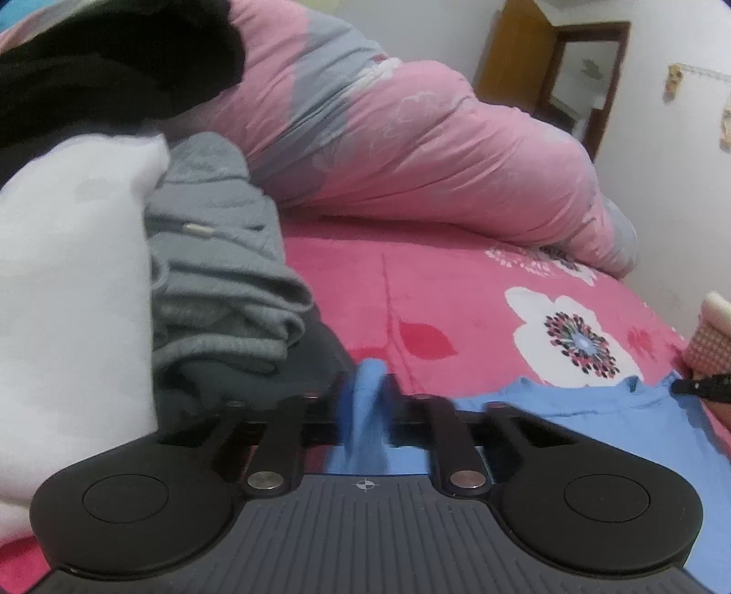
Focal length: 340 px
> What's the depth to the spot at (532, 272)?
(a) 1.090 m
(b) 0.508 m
b
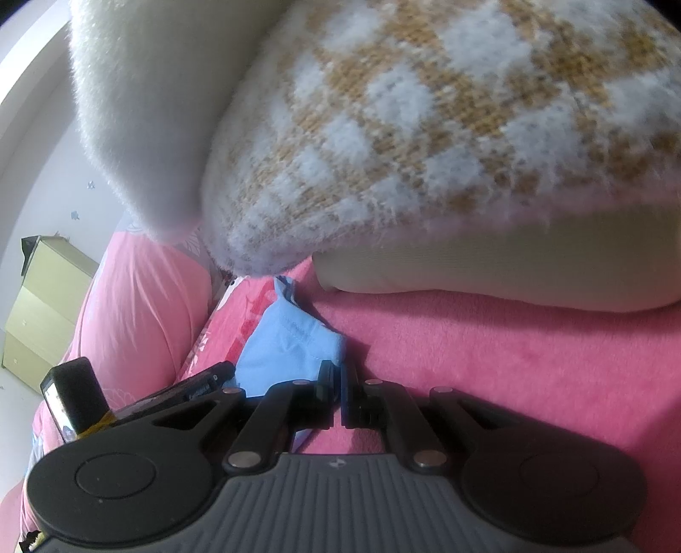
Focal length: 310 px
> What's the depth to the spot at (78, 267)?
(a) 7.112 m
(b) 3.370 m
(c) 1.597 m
c
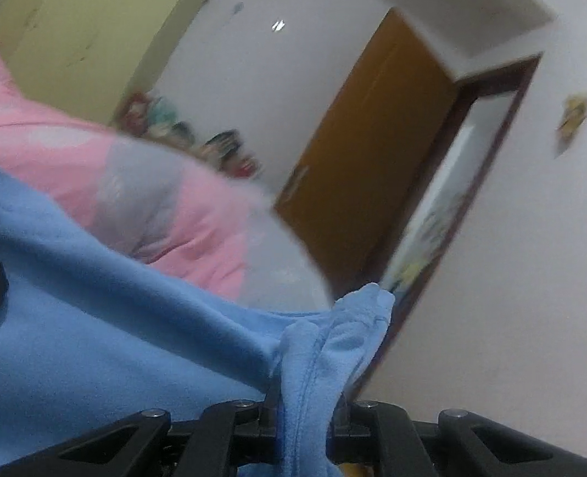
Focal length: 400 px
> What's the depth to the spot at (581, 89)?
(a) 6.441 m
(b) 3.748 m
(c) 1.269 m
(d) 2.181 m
c
